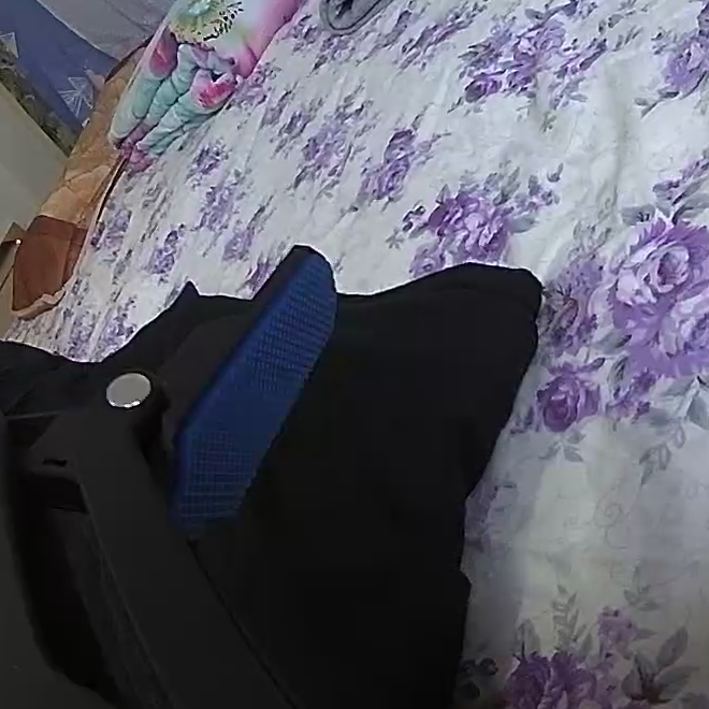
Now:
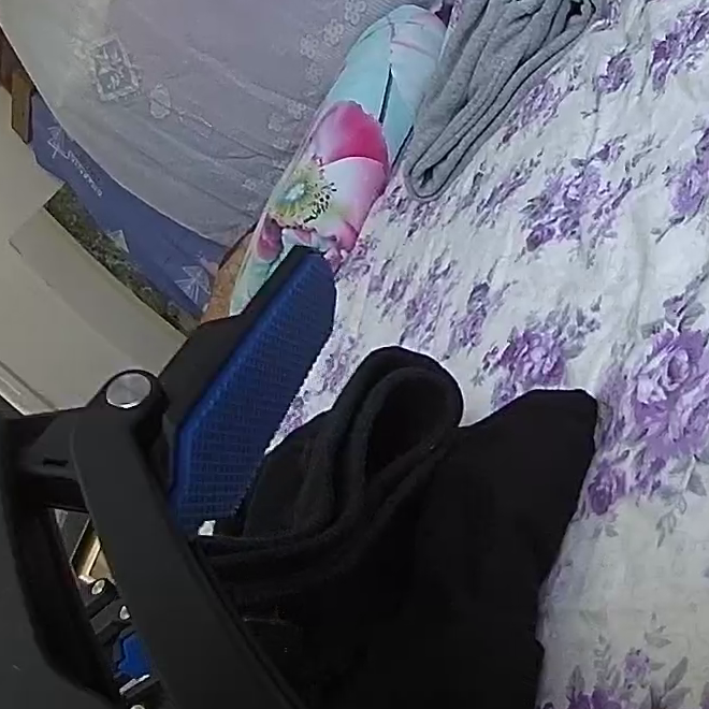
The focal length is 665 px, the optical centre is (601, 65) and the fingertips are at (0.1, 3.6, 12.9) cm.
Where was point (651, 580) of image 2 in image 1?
[633, 525]
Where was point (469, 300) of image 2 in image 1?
[388, 147]
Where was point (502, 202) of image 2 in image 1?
[435, 44]
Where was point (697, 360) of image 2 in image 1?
[701, 261]
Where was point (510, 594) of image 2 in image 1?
[448, 522]
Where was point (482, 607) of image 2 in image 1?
[406, 537]
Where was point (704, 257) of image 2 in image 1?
[705, 140]
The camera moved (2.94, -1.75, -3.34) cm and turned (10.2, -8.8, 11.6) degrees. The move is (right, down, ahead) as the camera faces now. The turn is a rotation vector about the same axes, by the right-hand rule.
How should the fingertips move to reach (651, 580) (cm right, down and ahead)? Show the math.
Same point in image 1: (633, 525)
Lens distortion: large, but it has little effect on this depth
With the camera's turn undone = (633, 525) rotated by (-10.2, 8.8, -11.6) degrees = (875, 716)
Disparity in x = 875 - 651 = 224 px
Pixels from centre = 875 - 601 = 274 px
Depth = (focal length × move right - pixels from centre × move ahead) / disparity = (665 × 2.94 - 274 × (-3.34)) / 224 = (1955.1 - (-915.16)) / 224 = 2870.26 / 224 = 12.8 cm
Right of the camera ≈ 1.3 cm
Down from the camera ≈ 12.8 cm
From the fingertips = (right, down, depth) - fingertips = (1.3, 12.8, 12.8) - (0.1, 3.6, 12.9) = (1.2, 9.2, -0.1) cm
Would closing now pinch that exact spot? no
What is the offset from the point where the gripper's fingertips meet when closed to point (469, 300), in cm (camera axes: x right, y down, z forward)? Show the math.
Same point in image 1: (388, 147)
Lens distortion: large, but it has little effect on this depth
With the camera's turn undone = (388, 147) rotated by (-10.2, 8.8, -11.6) degrees = (522, 298)
Disparity in x = 522 - 469 = 53 px
Pixels from centre = 522 - 601 = -79 px
Depth = (focal length × move right - pixels from centre × move ahead) / disparity = (665 × 2.94 - (-79) × (-3.34)) / 53 = (1955.1 - 263.86) / 53 = 1691.24 / 53 = 31.9 cm
Right of the camera ≈ -6.7 cm
Down from the camera ≈ 11.9 cm
From the fingertips = (right, down, depth) - fingertips = (-6.7, 11.9, 31.9) - (0.1, 3.6, 12.9) = (-6.8, 8.3, 19.0) cm
Would closing now pinch that exact spot? no
